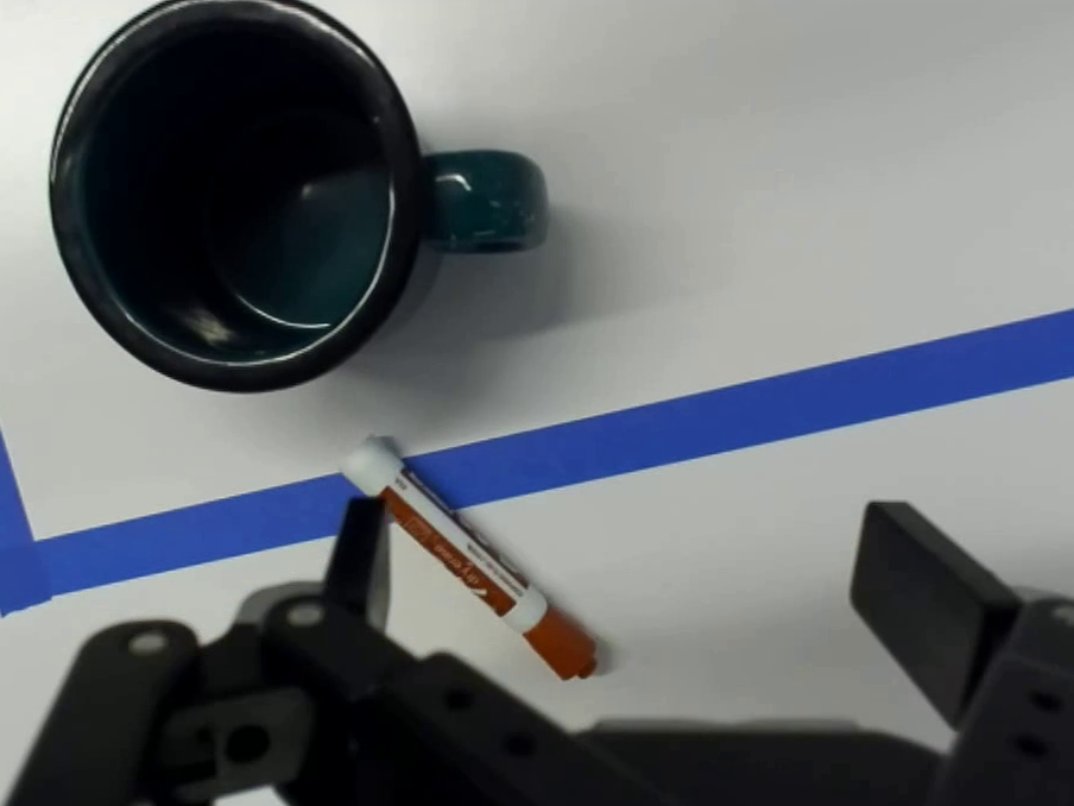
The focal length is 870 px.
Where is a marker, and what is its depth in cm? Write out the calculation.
Position in the image: (374, 467)
Opposite edges: (355, 450), (591, 673)
Apparent span = √((591 − 355)² + (673 − 450)²) = 325 px
Actual span ≈ 12.4 cm
Depth = focal length × actual span / apparent span = 870 × 12.4 / 325 = 33.2 cm
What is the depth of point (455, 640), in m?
0.35
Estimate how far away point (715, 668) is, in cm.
33.6
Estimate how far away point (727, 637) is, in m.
0.33
